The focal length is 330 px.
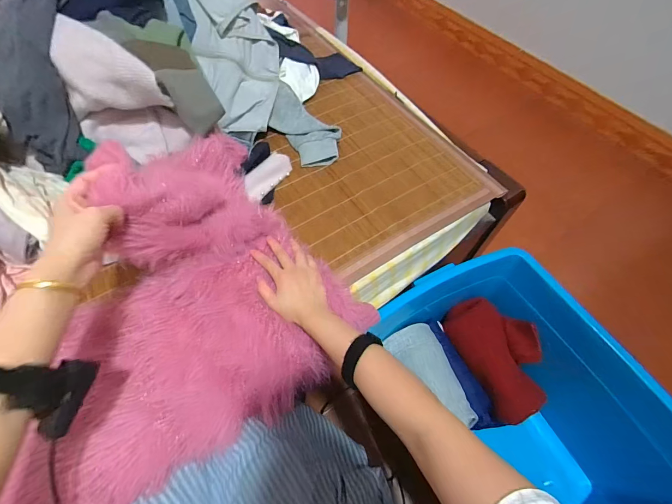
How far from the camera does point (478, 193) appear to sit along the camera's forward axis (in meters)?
0.643

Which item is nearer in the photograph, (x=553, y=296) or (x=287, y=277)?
(x=287, y=277)

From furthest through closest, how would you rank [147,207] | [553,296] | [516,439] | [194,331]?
[516,439]
[553,296]
[194,331]
[147,207]

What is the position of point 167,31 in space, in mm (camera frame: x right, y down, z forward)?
(-290, -379, 568)

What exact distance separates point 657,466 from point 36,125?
134.6cm

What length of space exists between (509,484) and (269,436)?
30.6cm

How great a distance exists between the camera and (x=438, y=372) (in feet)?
2.329

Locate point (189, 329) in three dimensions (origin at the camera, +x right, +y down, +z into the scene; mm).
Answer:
(-213, 113, 479)

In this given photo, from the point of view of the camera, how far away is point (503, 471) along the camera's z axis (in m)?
0.292

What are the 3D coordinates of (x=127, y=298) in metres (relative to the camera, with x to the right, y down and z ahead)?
(-0.310, 0.069, 0.489)

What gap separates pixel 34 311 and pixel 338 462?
43.0 cm

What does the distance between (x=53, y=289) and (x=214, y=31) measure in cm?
58.1

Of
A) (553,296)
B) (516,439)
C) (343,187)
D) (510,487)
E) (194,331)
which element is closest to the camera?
(510,487)

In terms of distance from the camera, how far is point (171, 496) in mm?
397

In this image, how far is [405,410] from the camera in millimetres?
357

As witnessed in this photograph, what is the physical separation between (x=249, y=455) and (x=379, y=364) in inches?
8.61

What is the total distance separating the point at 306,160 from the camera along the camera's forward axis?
688mm

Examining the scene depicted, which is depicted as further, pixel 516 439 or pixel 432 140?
pixel 516 439

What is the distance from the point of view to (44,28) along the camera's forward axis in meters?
0.512

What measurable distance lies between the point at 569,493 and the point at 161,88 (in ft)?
4.217

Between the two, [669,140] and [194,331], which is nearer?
[194,331]

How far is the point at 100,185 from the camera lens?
0.375 metres

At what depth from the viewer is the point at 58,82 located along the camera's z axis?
53.4 cm
